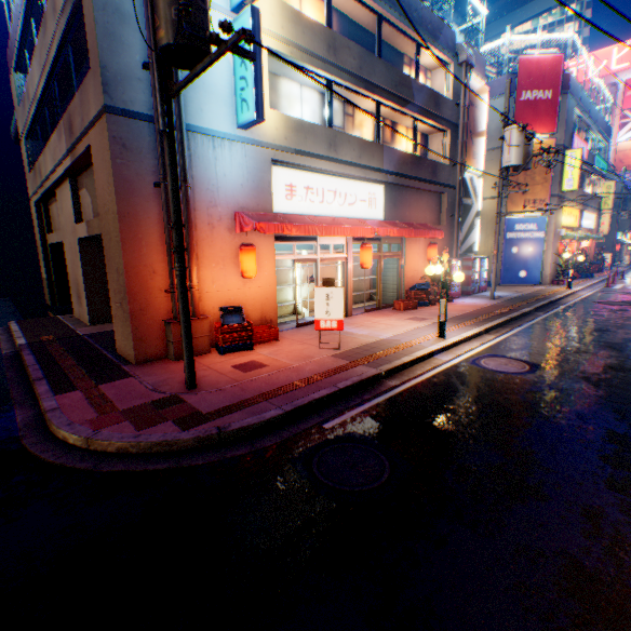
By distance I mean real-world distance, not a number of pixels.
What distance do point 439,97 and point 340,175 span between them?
7.83 meters

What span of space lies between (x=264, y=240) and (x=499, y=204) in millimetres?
12403

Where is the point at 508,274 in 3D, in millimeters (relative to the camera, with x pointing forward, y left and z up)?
(23218, -12766, 2683)

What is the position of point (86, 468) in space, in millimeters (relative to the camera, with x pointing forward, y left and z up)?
(4675, 3138, -2097)

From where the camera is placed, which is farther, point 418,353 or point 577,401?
point 418,353

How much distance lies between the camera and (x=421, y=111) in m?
15.5

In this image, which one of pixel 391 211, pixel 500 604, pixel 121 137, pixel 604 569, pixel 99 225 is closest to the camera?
pixel 500 604

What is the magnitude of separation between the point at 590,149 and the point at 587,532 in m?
37.6

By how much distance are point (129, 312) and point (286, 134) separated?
7013mm

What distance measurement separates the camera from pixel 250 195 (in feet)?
32.8

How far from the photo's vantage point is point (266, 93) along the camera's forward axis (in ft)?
32.7

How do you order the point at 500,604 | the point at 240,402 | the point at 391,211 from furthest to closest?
the point at 391,211 > the point at 240,402 > the point at 500,604

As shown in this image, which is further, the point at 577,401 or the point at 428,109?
the point at 428,109

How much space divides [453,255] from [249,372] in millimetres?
14781

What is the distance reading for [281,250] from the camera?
13.5 metres

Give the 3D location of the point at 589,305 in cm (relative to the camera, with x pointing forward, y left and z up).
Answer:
(1685, -1310, 49)

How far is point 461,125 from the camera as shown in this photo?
17499mm

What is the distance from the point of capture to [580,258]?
67.6 feet

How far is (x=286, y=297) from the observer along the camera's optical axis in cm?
1386

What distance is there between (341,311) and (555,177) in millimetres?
21187

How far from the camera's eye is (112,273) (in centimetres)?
875

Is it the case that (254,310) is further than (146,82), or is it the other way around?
(254,310)

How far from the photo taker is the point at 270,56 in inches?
401
